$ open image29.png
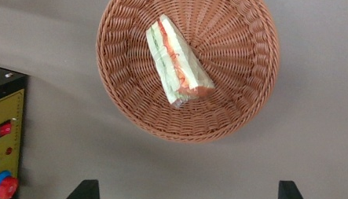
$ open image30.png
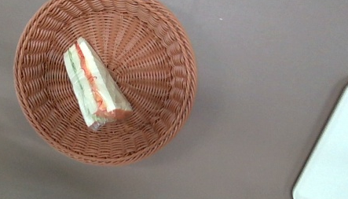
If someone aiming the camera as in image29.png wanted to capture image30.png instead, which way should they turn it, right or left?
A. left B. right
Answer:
B
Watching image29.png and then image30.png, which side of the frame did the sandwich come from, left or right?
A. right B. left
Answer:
A
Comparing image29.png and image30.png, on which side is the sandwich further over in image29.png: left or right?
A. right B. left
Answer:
A
